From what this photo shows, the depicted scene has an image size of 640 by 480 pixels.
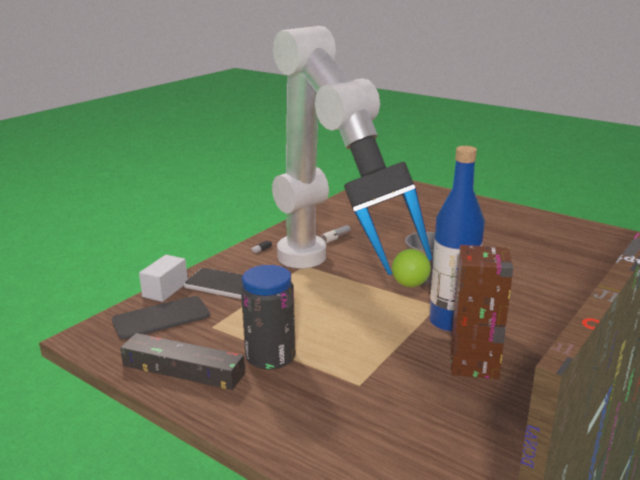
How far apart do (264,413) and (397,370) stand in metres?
0.22

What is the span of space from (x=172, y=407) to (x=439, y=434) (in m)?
0.37

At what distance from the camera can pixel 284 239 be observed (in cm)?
135.3

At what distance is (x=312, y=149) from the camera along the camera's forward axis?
48.40 inches

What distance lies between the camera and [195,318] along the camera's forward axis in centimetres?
113.5

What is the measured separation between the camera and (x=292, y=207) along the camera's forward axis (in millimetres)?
1254

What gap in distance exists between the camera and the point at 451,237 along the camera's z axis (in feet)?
3.40

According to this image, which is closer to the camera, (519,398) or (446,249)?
(519,398)

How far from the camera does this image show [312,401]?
94.2 centimetres

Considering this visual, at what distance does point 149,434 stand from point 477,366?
1.28 m

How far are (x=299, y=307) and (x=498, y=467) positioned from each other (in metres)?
0.47

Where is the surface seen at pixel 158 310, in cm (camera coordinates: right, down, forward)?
(-28.0, 12.2, 115.7)

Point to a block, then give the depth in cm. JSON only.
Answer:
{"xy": [163, 277], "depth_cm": 118.9}

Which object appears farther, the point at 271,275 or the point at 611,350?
the point at 271,275

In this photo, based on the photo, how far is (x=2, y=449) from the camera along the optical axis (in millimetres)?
1911

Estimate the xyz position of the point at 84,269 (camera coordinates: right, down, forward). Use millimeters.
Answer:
(-1033, 129, 2927)

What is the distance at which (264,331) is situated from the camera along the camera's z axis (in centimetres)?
97.5

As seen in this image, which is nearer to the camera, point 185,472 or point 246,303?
point 246,303

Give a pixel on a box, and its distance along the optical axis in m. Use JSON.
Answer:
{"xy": [480, 311], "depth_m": 0.942}
